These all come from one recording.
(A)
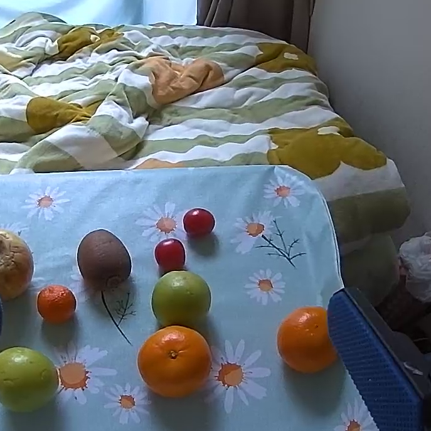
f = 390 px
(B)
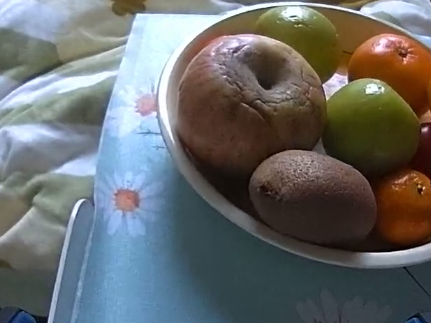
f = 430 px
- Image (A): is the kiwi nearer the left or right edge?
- left
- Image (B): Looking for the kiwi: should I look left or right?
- right
